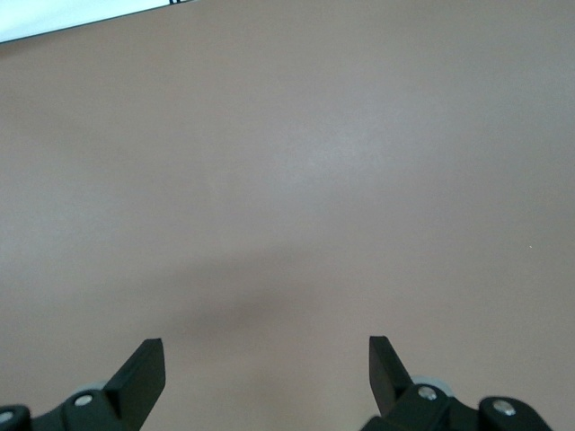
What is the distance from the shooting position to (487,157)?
646 mm

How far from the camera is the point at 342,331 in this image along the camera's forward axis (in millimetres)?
670

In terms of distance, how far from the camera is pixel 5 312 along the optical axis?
679 mm

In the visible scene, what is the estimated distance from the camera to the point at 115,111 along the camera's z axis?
65.4 cm

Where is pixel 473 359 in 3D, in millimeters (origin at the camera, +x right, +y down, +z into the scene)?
(356, 277, 669)

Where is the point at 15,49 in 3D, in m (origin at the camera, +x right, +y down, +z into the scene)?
(-0.515, -0.315, 0.649)

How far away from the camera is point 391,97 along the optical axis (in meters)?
0.643

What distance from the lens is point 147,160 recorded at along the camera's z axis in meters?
0.659

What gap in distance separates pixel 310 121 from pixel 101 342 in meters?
0.592

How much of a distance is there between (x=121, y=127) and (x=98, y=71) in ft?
0.370

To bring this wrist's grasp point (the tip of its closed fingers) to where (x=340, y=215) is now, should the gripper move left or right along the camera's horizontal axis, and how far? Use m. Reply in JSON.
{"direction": "right", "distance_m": 0.108}

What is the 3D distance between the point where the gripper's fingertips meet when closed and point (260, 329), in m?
0.535

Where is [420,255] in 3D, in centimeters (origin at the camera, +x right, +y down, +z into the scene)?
(24.8, 7.3, 65.9)

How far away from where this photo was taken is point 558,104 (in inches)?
25.10

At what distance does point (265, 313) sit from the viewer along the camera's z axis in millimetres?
670

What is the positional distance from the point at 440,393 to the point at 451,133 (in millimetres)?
635

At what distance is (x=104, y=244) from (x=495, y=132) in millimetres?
772

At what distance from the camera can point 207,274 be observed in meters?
0.669

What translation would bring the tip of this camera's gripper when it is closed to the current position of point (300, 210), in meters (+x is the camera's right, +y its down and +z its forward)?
(0.031, -0.072, 0.495)

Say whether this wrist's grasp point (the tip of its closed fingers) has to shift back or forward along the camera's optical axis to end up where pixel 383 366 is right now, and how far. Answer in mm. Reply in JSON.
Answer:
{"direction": "back", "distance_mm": 40}

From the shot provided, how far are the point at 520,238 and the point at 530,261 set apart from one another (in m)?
0.049

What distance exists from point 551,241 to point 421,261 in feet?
0.814
